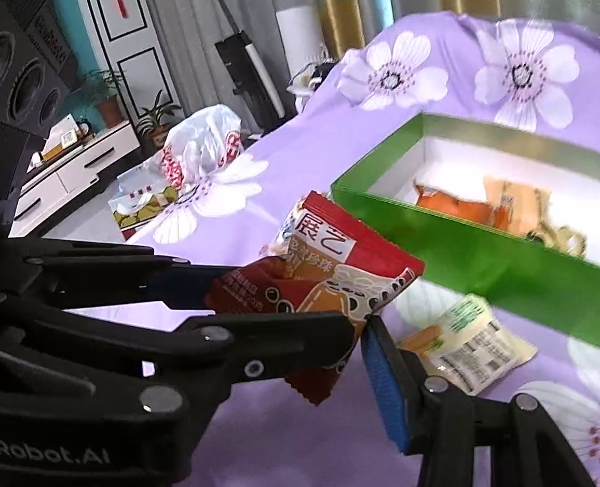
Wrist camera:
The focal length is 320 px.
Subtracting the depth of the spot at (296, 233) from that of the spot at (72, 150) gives 146.7 cm.
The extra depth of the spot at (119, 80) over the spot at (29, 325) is 173.6 cm.
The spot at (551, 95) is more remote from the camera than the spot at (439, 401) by 32.0 cm.
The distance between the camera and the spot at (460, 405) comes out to 6.3 cm.
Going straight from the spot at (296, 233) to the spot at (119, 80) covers 239.2 cm.
